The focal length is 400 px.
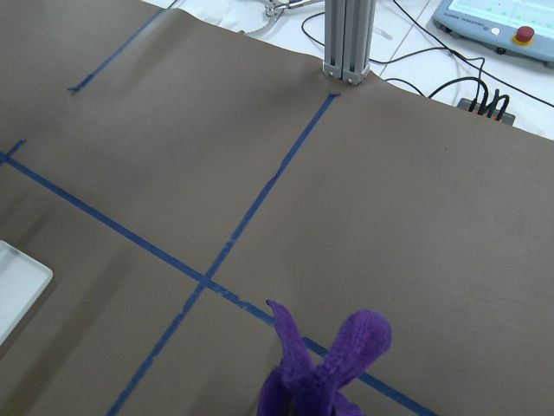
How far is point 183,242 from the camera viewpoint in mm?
527

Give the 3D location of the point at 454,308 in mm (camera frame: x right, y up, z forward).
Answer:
(199, -115, 450)

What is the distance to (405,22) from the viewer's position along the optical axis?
0.846 metres

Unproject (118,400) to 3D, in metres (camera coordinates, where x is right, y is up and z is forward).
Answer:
(-0.175, -0.212, 0.437)

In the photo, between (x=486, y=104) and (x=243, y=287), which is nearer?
(x=243, y=287)

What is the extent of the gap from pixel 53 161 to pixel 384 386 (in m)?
0.564

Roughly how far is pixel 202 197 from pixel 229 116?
0.149 metres

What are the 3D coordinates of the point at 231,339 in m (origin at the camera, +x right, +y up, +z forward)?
(-0.053, -0.152, 0.458)

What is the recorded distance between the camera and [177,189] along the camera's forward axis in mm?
569

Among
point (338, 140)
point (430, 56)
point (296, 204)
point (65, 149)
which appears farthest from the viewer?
point (430, 56)

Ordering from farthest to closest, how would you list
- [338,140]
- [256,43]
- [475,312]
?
[256,43] → [338,140] → [475,312]

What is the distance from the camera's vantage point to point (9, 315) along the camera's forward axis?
1.638 ft

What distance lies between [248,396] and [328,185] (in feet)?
0.919

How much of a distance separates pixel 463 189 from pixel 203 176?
354mm

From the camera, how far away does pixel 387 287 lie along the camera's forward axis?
18.50 inches

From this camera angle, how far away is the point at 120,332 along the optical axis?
18.69 inches

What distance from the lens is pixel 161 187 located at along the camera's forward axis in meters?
0.574

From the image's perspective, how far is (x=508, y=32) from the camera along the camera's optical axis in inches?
29.59

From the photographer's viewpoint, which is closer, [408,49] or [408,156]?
[408,156]

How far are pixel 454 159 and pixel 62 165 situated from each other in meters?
0.575

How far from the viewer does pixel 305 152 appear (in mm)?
577

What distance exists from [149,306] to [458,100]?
620 mm

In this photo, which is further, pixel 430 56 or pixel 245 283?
pixel 430 56
